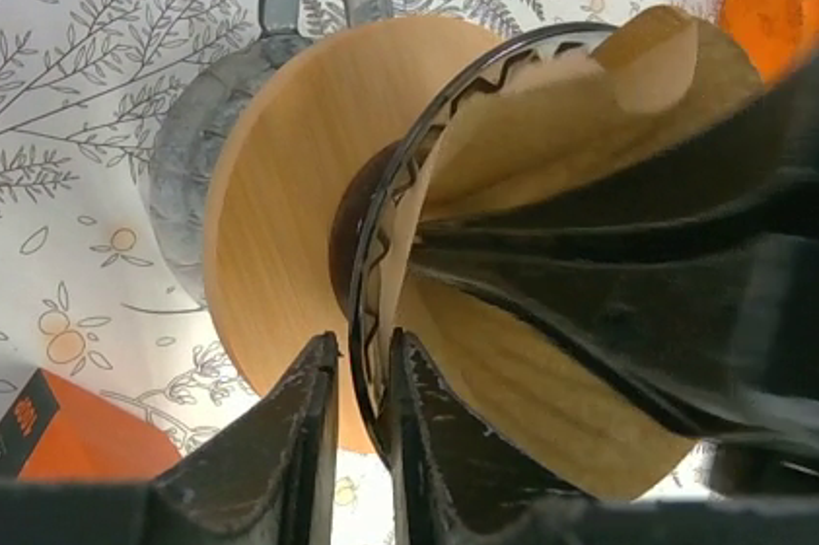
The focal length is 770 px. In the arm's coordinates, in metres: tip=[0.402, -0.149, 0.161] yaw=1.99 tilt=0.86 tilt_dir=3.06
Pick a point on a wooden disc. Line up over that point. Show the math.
Wooden disc: pixel (349, 96)
Spot straight below the gripper: (280, 315)
Offset right in the picture: about 0.017 m
Offset up in the picture: about 0.051 m
Picture right, in the arm's axes = (cos(yaw), sin(yaw)) = (cos(1.99), sin(1.99)) = (-0.407, 0.913)
Picture up, in the arm's axes = (-sin(yaw), cos(yaw)) = (-0.913, -0.407)
Move = offset right * picture right + offset up * picture up = 0.017 * (-0.407, 0.913) + 0.051 * (-0.913, -0.407) = (-0.053, -0.005) m
New position = tip + move = (0.402, -0.149) + (-0.053, -0.005) = (0.349, -0.154) m
Length of the move = sqrt((-0.053)^2 + (-0.005)^2) = 0.053 m
Already lined up (within 0.02 m)? 0.053 >= 0.02, so no
